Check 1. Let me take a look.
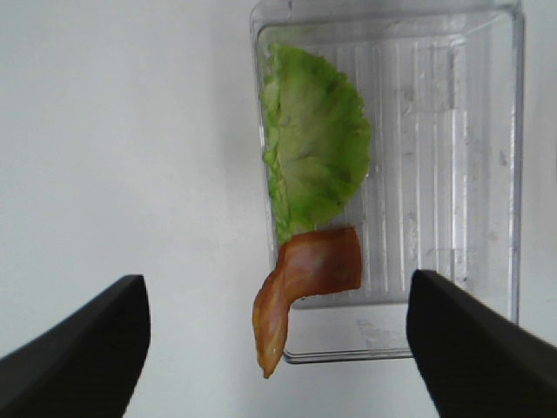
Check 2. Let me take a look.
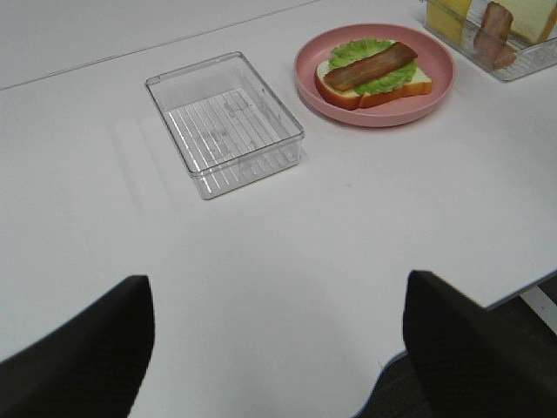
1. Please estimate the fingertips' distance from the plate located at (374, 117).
427 mm.
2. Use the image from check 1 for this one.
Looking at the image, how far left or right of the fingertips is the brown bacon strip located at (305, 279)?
21 mm right.
